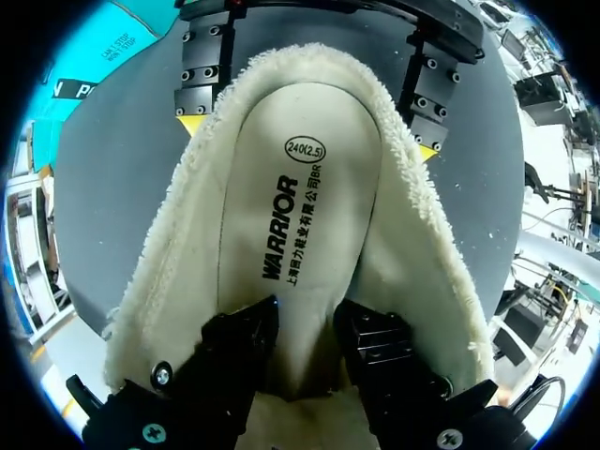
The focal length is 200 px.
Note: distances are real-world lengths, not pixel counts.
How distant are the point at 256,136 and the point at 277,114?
14 millimetres

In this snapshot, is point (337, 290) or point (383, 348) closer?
point (383, 348)

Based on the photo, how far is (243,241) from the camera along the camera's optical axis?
89 mm

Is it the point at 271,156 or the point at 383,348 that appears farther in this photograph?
the point at 271,156

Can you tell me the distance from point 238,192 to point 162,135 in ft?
0.281

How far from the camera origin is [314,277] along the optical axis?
3.57 inches

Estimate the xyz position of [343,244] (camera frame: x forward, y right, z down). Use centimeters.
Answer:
(8.7, 1.7, 0.6)

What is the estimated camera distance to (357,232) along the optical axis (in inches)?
3.39

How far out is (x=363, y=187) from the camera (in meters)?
0.081

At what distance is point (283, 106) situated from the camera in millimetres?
75

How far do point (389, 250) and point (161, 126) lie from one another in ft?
0.527

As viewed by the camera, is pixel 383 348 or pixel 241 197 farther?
pixel 241 197

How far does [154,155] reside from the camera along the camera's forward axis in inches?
4.02

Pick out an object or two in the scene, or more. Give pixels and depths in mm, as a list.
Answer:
- cream insole (309, 179): 82 mm

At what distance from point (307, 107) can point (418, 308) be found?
95 millimetres

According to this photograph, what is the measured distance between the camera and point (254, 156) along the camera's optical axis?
0.081 metres

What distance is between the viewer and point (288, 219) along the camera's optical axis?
0.087 m

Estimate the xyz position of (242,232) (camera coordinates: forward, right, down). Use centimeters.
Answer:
(8.8, -2.9, 0.1)
